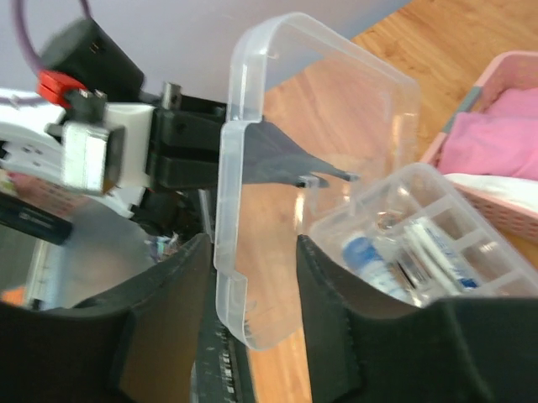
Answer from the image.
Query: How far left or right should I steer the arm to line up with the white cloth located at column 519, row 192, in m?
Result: right by 0.273 m
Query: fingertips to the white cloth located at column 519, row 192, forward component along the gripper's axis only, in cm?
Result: approx. 14.4 cm
